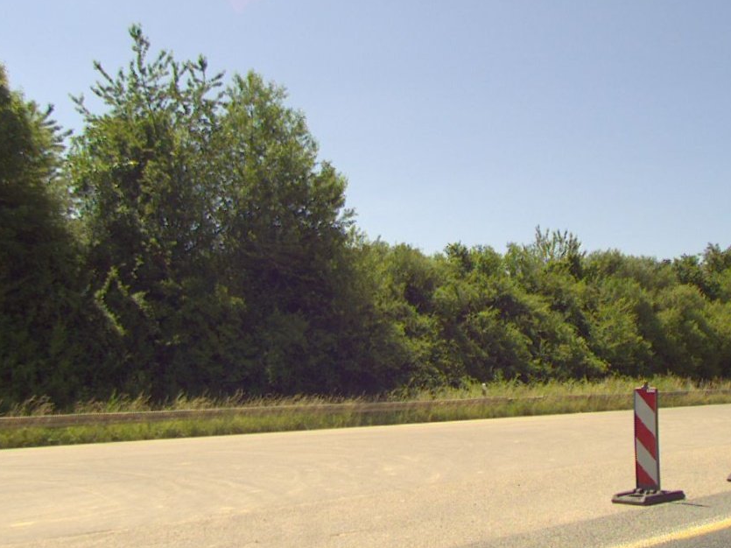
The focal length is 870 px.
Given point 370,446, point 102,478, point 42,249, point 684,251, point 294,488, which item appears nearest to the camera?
point 294,488

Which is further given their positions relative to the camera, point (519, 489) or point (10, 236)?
point (10, 236)

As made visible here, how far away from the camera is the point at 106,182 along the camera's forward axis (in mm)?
33842

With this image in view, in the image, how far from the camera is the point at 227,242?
34.9m

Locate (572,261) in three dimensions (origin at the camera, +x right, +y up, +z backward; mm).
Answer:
(12693, 683, -53737)

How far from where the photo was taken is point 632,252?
5766 centimetres

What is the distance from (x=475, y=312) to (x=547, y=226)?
21677mm

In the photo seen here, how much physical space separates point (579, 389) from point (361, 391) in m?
11.4

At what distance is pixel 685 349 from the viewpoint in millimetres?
50118

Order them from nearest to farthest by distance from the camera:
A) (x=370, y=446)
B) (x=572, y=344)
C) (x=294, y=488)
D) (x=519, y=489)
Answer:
1. (x=519, y=489)
2. (x=294, y=488)
3. (x=370, y=446)
4. (x=572, y=344)

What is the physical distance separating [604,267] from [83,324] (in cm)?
3466

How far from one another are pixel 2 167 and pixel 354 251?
1795 cm

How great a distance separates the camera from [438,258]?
4795 centimetres

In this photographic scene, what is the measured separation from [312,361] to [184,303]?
517cm

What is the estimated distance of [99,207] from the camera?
3344 cm

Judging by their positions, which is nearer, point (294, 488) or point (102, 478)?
point (294, 488)

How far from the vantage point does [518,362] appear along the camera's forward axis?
4222 cm

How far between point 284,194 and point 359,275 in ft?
14.8

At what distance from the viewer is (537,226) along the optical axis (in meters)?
63.3

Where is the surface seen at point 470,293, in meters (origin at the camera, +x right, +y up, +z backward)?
(5.29, -1.00, -43.70)

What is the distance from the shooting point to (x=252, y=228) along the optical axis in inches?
1424

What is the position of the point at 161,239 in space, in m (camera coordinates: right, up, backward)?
(-7.94, 1.28, -34.06)

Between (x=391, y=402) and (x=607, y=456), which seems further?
(x=391, y=402)
